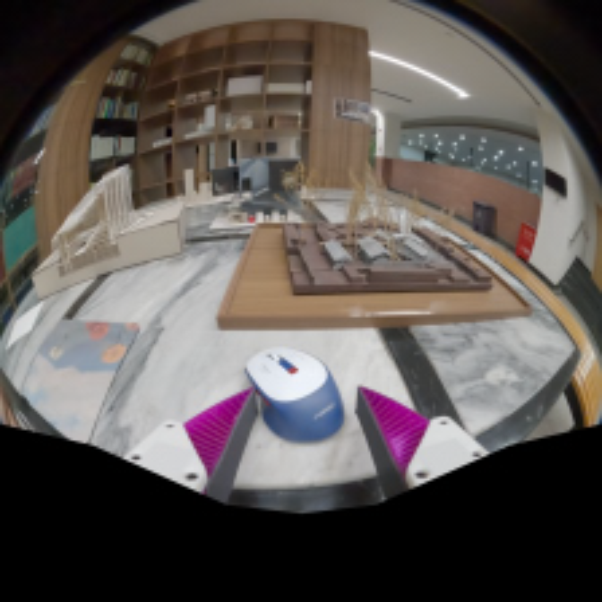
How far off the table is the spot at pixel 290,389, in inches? 1.6
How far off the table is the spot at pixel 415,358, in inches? 0.0
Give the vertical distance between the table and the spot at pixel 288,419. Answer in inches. 1.1
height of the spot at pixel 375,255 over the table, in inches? 2.0
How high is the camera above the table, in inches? 7.6
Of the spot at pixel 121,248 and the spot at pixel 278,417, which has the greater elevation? spot at pixel 121,248
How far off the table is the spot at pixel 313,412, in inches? 1.3
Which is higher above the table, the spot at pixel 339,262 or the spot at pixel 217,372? spot at pixel 339,262
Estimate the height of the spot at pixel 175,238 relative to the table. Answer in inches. 1.7
